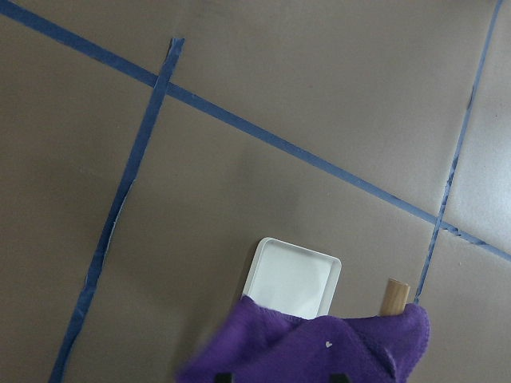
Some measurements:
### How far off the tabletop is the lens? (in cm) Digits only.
28.8

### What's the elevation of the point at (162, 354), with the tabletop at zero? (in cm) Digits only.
0.0

